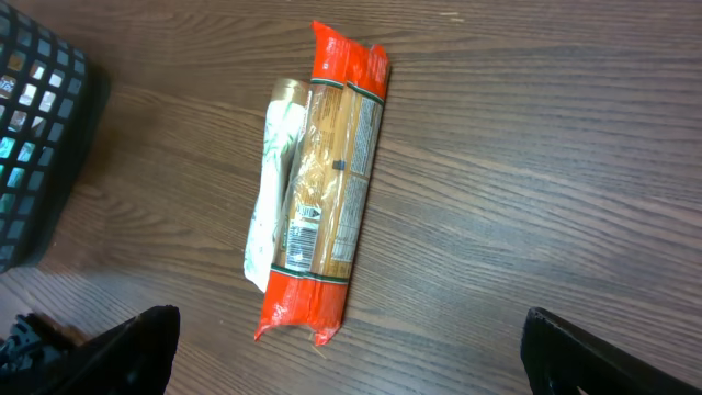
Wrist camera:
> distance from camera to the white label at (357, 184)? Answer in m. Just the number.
0.346
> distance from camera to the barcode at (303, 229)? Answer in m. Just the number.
0.322
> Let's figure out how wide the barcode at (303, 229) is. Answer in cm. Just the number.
2.5
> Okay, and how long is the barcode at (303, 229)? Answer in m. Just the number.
0.044
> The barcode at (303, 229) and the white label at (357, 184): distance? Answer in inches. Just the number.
2.7
